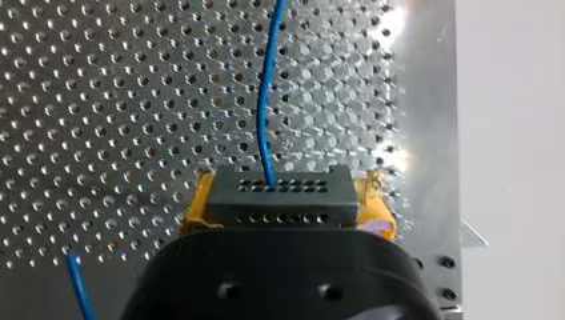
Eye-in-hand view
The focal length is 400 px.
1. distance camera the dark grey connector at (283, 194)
12.0 cm
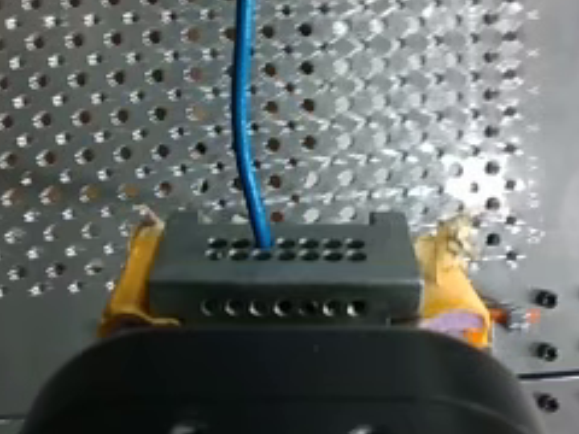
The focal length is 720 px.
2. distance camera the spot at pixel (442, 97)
39.9 cm
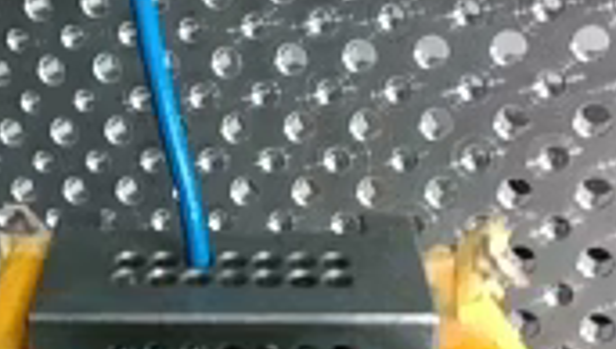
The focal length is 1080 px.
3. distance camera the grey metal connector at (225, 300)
11.5 cm
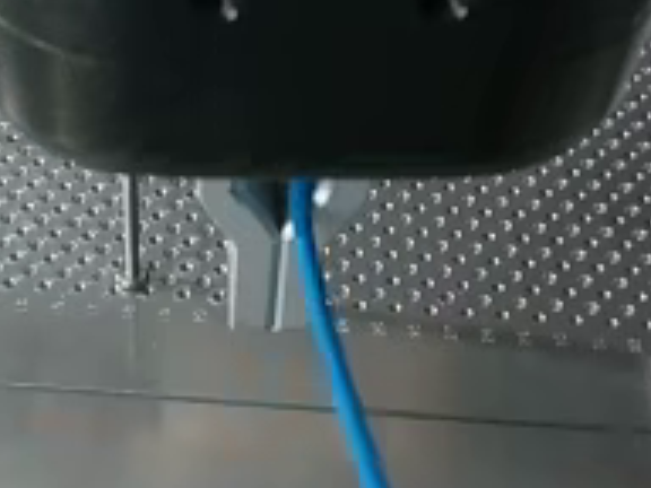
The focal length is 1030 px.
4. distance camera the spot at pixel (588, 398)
57.0 cm
